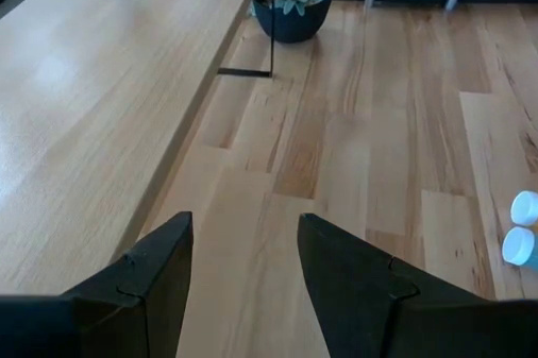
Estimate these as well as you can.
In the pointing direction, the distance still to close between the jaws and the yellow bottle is 5 in.
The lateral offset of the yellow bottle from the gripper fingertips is 9 in right.
